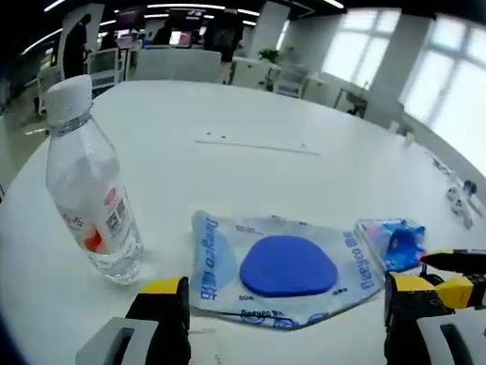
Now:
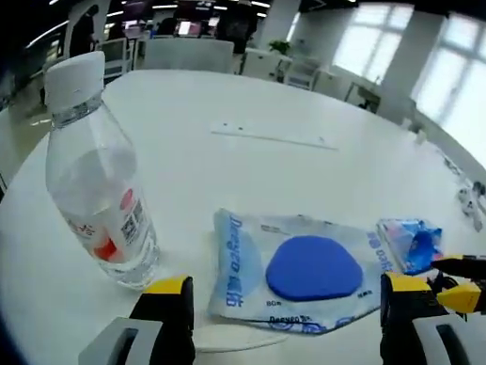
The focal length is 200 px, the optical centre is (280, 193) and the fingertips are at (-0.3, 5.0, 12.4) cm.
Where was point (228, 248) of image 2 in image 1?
[204, 246]
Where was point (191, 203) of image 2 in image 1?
[173, 207]
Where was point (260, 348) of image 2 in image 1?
[233, 340]
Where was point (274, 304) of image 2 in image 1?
[246, 298]
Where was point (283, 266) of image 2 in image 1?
[256, 264]
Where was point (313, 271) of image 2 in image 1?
[286, 268]
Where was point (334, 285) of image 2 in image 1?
[307, 282]
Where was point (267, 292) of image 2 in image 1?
[240, 287]
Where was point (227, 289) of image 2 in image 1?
[201, 283]
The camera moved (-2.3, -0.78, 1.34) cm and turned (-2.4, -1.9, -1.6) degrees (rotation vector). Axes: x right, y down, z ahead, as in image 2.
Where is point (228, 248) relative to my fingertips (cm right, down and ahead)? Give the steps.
In image 1: (204, 246)
Lens distortion: too large to triangulate
Depth ≈ 16.9 cm
Right of the camera ≈ -4.6 cm
Down from the camera ≈ 5.0 cm
From the fingertips = (right, down, depth) − fingertips = (-4.6, 5.0, 16.9) − (-0.3, 5.0, 12.4) = (-4.3, 0.0, 4.5) cm
Would closing now pinch that exact spot? no
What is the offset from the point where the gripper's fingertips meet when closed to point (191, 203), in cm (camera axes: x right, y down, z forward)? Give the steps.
In image 1: (173, 207)
Lens distortion: too large to triangulate
Depth ≈ 22.1 cm
Right of the camera ≈ -10.7 cm
Down from the camera ≈ 1.3 cm
From the fingertips = (right, down, depth) − fingertips = (-10.7, 1.3, 22.1) − (-0.3, 5.0, 12.4) = (-10.4, -3.7, 9.7) cm
Would closing now pinch that exact spot? no
